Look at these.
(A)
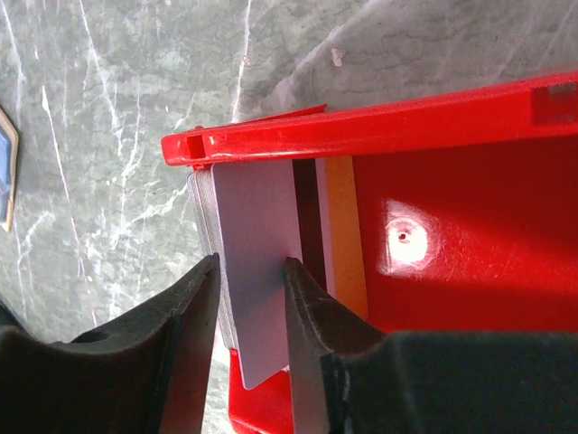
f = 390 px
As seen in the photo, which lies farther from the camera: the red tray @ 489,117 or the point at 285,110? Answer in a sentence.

Of the red tray @ 489,117 and the point at 285,110, the one farther from the camera is the point at 285,110.

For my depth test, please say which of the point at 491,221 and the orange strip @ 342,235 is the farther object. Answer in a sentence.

Of the point at 491,221 and the orange strip @ 342,235, the one with the larger depth is the orange strip @ 342,235.

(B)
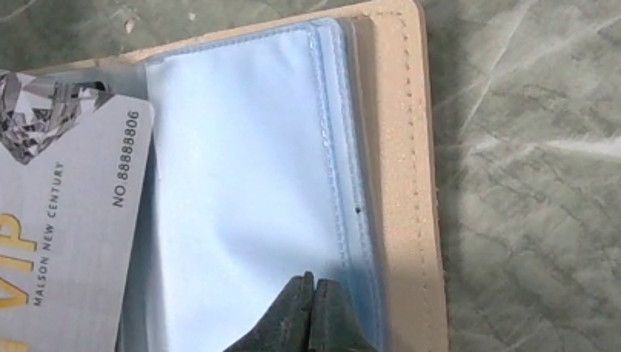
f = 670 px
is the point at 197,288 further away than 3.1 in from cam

Yep

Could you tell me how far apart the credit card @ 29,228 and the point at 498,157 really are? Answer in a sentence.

Taking depth into account, the credit card @ 29,228 and the point at 498,157 are 4.7 in apart.

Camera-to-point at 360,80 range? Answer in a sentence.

From the viewpoint of this photo, the point at 360,80 is 5.8 in away.

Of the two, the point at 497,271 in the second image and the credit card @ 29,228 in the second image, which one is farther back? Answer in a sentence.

Measured from the camera, the farther of the point at 497,271 in the second image and the credit card @ 29,228 in the second image is the credit card @ 29,228 in the second image.

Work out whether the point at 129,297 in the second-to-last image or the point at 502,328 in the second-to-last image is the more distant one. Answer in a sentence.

Of the point at 129,297 in the second-to-last image and the point at 502,328 in the second-to-last image, the more remote from the camera is the point at 129,297 in the second-to-last image.

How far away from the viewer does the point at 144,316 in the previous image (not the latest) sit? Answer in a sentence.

The distance from the camera to the point at 144,316 in the previous image (not the latest) is 3.4 in.

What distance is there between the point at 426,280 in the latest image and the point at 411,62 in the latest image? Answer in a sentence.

Taking depth into account, the point at 426,280 in the latest image and the point at 411,62 in the latest image are 1.9 in apart.

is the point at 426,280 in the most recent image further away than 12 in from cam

Nope

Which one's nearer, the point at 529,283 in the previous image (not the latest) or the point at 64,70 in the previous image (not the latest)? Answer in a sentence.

The nearer to the camera, of the point at 529,283 in the previous image (not the latest) and the point at 64,70 in the previous image (not the latest), is the point at 529,283 in the previous image (not the latest).

